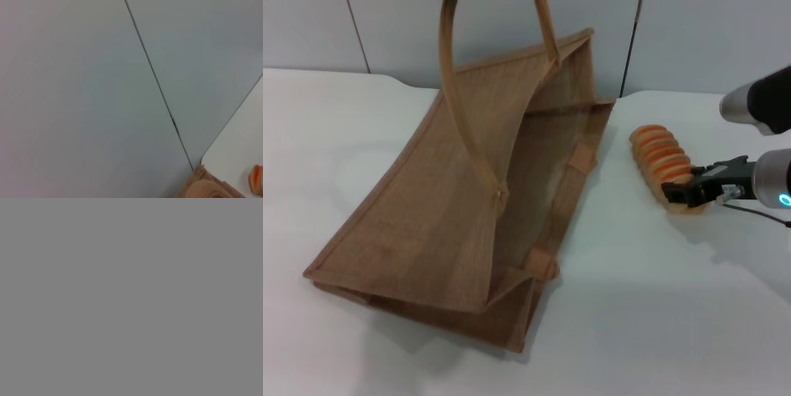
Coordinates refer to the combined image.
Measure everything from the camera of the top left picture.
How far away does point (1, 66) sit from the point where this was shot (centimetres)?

25.4

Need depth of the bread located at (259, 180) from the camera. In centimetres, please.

43.9

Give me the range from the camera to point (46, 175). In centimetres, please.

31.3

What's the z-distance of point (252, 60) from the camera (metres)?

0.600

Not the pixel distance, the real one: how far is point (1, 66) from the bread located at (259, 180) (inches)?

16.7

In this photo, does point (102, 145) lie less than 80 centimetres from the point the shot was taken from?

yes

